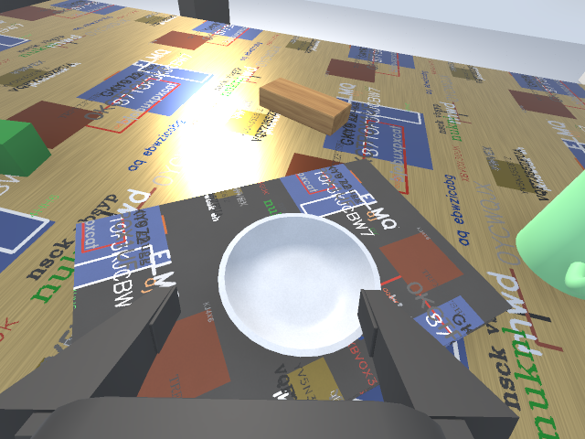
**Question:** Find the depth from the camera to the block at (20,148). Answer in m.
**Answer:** It's roughly 0.215 m from the lens.

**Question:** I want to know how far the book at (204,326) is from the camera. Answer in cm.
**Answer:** Estimated at 14.0 cm.

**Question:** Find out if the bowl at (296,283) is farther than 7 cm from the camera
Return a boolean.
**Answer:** true

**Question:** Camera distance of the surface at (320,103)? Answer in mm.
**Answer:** The surface at (320,103) sits about 302 mm away.

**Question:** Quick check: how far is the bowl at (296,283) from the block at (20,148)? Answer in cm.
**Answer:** That's roughly 23.3 cm.

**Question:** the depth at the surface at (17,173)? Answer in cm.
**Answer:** It's about 22.1 cm away.

